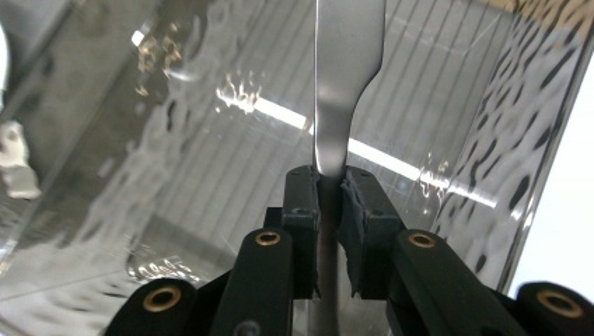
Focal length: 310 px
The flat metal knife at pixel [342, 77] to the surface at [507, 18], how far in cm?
Approx. 16.3cm
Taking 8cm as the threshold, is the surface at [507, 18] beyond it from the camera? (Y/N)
Y
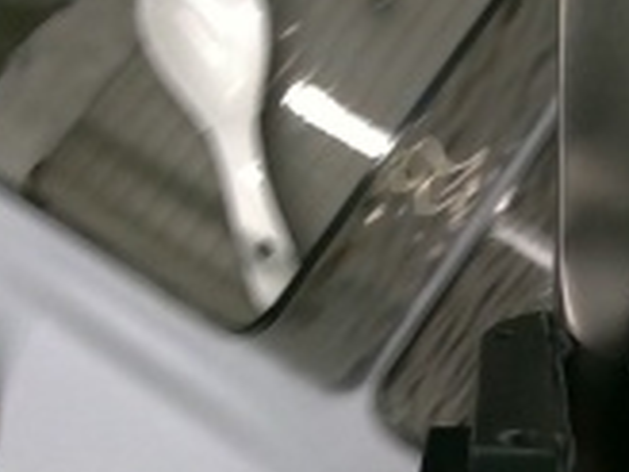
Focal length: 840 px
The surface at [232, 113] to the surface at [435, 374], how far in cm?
Approx. 11.3cm
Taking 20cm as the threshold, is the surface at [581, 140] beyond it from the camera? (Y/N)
N
